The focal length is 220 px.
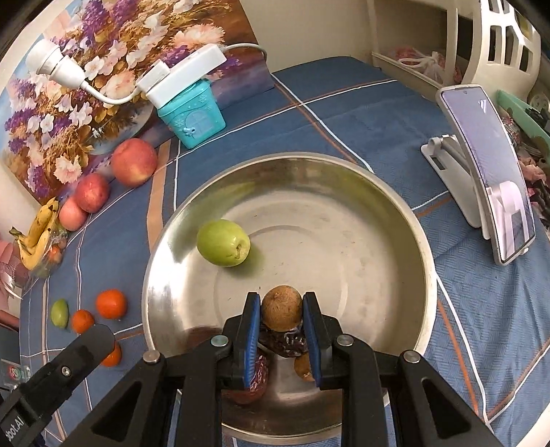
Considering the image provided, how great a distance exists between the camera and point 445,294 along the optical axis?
13.1cm

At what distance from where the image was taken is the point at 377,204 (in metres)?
0.162

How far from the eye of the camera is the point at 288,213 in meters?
0.205

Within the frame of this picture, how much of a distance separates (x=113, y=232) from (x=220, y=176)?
0.681 feet

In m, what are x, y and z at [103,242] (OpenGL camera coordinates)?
(-0.269, -0.023, -0.272)

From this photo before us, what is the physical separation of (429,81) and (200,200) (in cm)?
42.2

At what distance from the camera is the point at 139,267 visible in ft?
0.733

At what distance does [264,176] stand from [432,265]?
0.533ft

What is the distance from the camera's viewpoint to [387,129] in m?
0.231

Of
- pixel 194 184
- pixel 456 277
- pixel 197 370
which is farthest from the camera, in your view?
pixel 194 184

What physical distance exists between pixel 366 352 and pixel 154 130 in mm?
428

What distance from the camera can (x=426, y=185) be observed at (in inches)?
7.18

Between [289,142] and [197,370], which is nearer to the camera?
[197,370]

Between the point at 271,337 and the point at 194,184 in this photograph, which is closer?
the point at 271,337

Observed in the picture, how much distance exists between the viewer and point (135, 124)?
0.315 meters

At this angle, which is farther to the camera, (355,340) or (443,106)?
(443,106)

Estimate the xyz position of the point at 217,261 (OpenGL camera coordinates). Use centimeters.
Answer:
(-4.8, -3.0, -17.7)

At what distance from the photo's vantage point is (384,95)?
26.8 centimetres

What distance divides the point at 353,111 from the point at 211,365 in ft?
1.013

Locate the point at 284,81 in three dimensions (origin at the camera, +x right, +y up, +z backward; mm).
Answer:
(16, 263, -352)

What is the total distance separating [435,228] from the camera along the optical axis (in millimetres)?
160

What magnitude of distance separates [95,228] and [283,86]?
415 mm

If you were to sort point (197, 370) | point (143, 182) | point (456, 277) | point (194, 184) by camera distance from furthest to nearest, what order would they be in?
1. point (143, 182)
2. point (194, 184)
3. point (456, 277)
4. point (197, 370)
